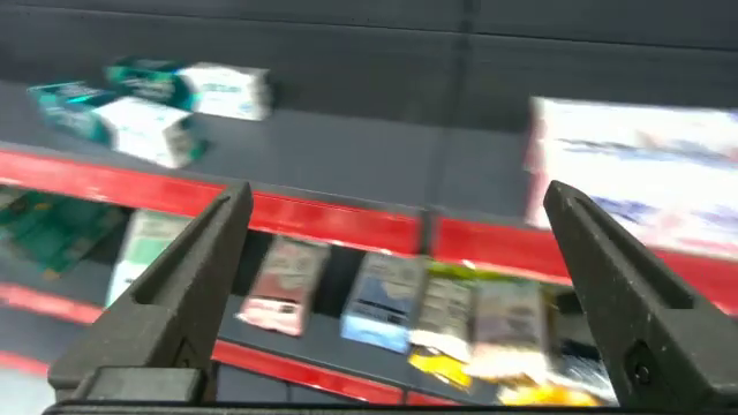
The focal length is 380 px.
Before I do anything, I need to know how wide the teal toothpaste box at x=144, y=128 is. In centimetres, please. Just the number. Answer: 5.8
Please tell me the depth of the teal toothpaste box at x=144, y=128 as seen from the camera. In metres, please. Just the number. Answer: 0.368
